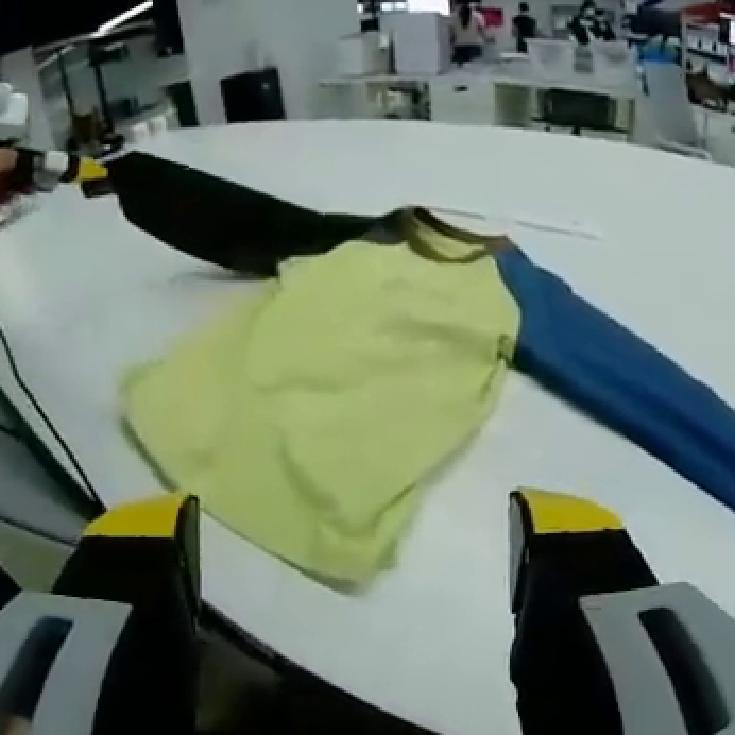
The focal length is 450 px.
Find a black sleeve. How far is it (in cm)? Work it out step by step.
Location: (234, 228)
Endpoints: (222, 267), (244, 187)
Size in pixels = √((244 − 222)² + (267 − 187)²) = 83 px
Physical size ≈ 10.0 cm
Depth = focal length × physical size / size in pixels = 450 × 10.0 / 83 = 54.2 cm
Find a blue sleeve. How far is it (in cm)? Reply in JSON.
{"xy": [574, 347], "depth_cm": 36.2}
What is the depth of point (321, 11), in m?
2.891
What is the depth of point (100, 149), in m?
1.529
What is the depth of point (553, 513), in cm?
8.7
